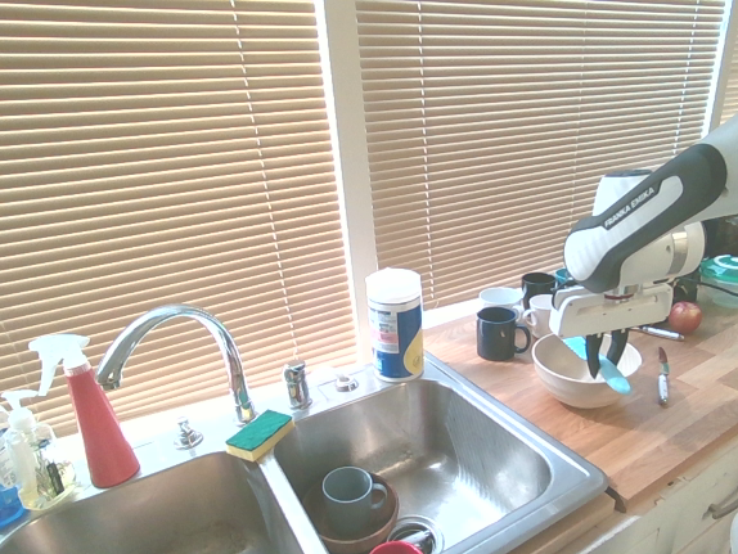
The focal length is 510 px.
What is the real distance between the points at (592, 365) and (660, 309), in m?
0.141
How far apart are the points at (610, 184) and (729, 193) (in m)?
0.244
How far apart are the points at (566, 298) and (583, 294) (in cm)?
2.7
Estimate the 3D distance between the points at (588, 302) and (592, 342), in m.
0.083
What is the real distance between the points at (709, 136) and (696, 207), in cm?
6.7
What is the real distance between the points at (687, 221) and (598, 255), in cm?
11.5
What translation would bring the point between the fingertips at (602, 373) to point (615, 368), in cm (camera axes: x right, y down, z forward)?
1.6, -1.1, -1.5
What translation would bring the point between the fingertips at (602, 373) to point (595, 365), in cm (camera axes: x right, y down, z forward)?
-2.0, -1.6, -2.6
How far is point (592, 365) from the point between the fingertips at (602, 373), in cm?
3.8
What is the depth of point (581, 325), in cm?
80.5
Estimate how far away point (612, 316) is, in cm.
80.8
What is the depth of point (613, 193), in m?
0.702
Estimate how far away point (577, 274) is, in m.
0.650
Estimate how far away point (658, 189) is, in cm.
52.0
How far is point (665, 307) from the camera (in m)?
0.819
